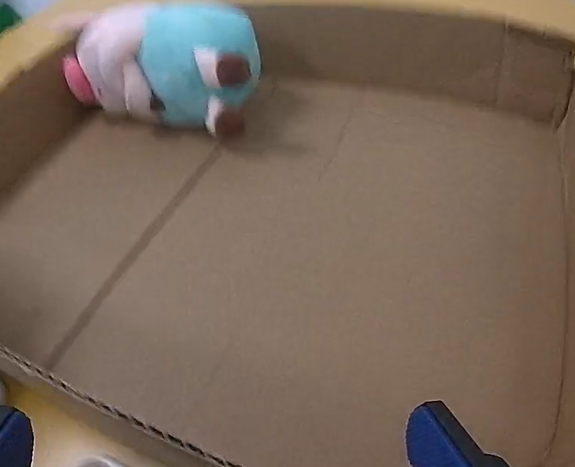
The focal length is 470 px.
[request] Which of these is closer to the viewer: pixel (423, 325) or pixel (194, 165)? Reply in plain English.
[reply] Pixel (423, 325) is nearer.
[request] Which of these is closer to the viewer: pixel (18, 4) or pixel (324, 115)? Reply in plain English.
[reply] Pixel (324, 115) is nearer.
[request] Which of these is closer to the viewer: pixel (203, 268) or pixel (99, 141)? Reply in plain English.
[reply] Pixel (203, 268) is nearer.
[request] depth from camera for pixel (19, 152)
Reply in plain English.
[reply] 351mm or so.
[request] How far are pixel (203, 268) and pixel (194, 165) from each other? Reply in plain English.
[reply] My estimate is 101mm.
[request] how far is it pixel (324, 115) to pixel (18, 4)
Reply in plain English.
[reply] About 1182mm, straight-line.
